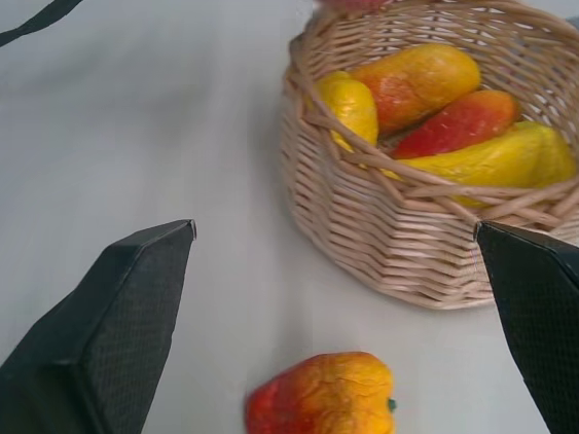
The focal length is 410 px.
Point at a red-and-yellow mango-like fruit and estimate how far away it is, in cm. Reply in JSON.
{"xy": [323, 401], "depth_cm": 16.9}
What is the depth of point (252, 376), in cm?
21.2
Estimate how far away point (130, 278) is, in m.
0.067
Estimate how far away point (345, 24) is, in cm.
28.7
